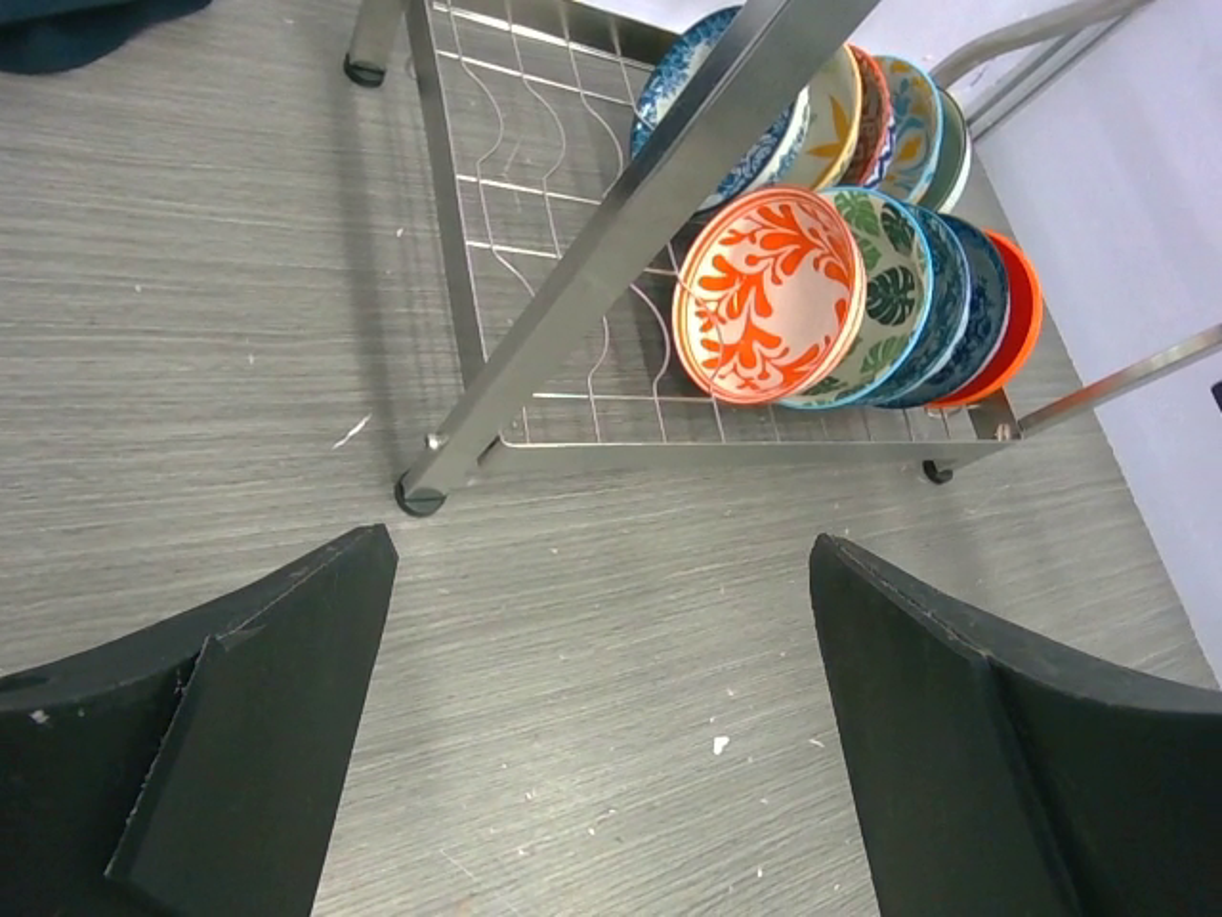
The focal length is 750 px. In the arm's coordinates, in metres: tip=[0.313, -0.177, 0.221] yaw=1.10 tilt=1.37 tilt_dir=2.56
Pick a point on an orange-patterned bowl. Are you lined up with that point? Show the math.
Orange-patterned bowl: at (770, 291)
Going straight down, the gripper lands at: (378, 697)
Error right in the image ≈ 0.175 m
Error up in the image ≈ 0.231 m
Image right, in the arm's axes = (cos(yaw), sin(yaw)) = (cos(1.10), sin(1.10)) = (0.454, 0.891)
Image up, in the arm's axes = (-sin(yaw), cos(yaw)) = (-0.891, 0.454)
Move = error right × image right + error up × image up = 0.175 × (0.454, 0.891) + 0.231 × (-0.891, 0.454) = (-0.126, 0.261) m
Goal = tip + move = (0.313, -0.177) + (-0.126, 0.261) = (0.187, 0.084) m
Distance to move = √((-0.126)² + 0.261²) = 0.290 m
Lined up (within 0.02 m)? 0.290 ≥ 0.02, so no
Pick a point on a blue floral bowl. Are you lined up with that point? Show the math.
Blue floral bowl: at (694, 42)
Going straight down, the gripper lands at: (378, 697)
Error right in the image ≈ 0.110 m
Error up in the image ≈ 0.372 m
Image right, in the arm's axes = (cos(yaw), sin(yaw)) = (cos(1.10), sin(1.10)) = (0.454, 0.891)
Image up, in the arm's axes = (-sin(yaw), cos(yaw)) = (-0.891, 0.454)
Move = error right × image right + error up × image up = 0.110 × (0.454, 0.891) + 0.372 × (-0.891, 0.454) = (-0.282, 0.267) m
Goal = tip + move = (0.313, -0.177) + (-0.282, 0.267) = (0.031, 0.090) m
Distance to move = √((-0.282)² + 0.267²) = 0.388 m
Lined up (within 0.02 m)? 0.388 ≥ 0.02, so no
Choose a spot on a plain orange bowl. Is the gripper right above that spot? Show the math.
Plain orange bowl: at (1024, 325)
Going straight down, the gripper lands at: (378, 697)
Error right in the image ≈ 0.309 m
Error up in the image ≈ 0.211 m
Image right, in the arm's axes = (cos(yaw), sin(yaw)) = (cos(1.10), sin(1.10)) = (0.454, 0.891)
Image up, in the arm's axes = (-sin(yaw), cos(yaw)) = (-0.891, 0.454)
Move = error right × image right + error up × image up = 0.309 × (0.454, 0.891) + 0.211 × (-0.891, 0.454) = (-0.048, 0.371) m
Goal = tip + move = (0.313, -0.177) + (-0.048, 0.371) = (0.265, 0.194) m
Distance to move = √((-0.048)² + 0.371²) = 0.374 m
Lined up (within 0.02 m)? 0.374 ≥ 0.02, so no
